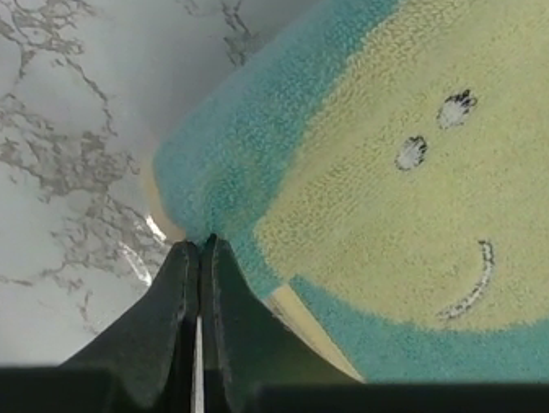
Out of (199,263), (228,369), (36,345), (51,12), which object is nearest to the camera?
(228,369)

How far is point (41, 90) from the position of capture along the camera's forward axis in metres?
0.205

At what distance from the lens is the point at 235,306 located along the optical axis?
10.2 centimetres

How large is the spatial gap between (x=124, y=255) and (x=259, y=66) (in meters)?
0.099

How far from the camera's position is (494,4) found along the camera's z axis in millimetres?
145

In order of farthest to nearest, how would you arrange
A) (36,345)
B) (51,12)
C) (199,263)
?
(36,345) > (51,12) > (199,263)

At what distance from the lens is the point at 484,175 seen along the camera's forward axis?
0.682 ft

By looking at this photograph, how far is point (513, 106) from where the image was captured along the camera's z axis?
20.2cm

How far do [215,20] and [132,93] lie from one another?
0.036 m

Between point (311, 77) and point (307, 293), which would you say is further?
point (307, 293)

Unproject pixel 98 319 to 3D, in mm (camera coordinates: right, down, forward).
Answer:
(-62, 39, 220)

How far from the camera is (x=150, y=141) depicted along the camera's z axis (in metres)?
0.210

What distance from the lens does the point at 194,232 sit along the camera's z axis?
0.470 ft

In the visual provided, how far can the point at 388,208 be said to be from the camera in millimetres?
205

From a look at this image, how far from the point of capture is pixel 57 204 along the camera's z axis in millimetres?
212

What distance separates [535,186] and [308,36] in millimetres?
107

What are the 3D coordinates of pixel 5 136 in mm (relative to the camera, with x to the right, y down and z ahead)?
(-91, -24, 207)

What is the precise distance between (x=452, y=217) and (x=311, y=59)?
9.3 cm

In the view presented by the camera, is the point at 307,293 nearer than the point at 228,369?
No

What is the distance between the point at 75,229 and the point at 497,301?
143 mm

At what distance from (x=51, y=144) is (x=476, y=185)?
13.9 centimetres

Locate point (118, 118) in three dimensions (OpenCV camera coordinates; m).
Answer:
(-0.052, -0.029, 0.208)

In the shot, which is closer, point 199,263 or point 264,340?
point 264,340
